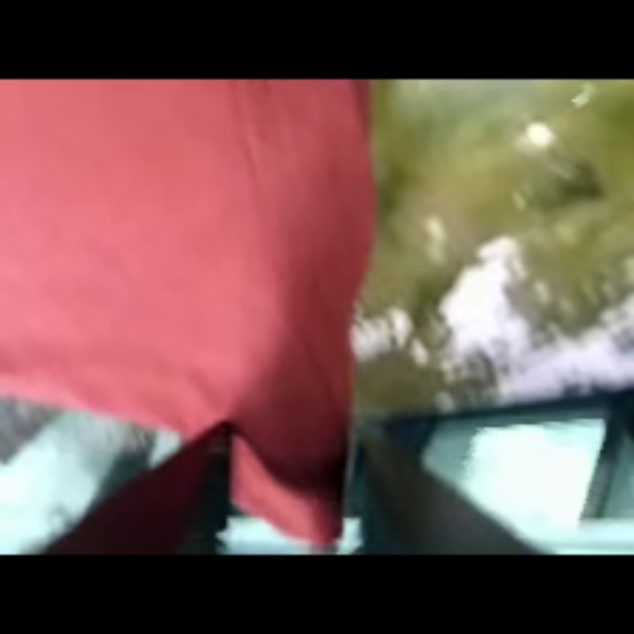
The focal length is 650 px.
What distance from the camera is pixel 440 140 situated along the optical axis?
11.7 centimetres

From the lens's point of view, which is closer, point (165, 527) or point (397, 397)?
point (165, 527)

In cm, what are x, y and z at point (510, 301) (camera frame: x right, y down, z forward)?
(4.7, -1.0, 13.1)

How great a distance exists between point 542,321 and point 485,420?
0.032 meters

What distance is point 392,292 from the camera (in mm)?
144

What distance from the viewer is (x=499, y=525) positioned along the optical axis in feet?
0.351

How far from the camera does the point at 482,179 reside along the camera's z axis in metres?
0.118

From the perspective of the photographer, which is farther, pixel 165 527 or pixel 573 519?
pixel 573 519

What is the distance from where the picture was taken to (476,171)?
11.7 centimetres

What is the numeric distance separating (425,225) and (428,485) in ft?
0.168

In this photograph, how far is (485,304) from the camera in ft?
0.439

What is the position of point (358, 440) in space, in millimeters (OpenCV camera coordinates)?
(19, 20, 151)

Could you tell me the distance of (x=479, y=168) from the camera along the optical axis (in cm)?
11.7

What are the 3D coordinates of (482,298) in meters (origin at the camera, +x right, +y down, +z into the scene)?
(0.043, -0.011, 0.133)

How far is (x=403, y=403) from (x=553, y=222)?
0.061 m

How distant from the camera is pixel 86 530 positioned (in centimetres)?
10.4

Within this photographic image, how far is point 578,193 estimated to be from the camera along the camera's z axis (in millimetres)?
111

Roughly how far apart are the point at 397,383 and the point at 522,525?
5.0 cm

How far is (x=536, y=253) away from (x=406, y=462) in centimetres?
4.9
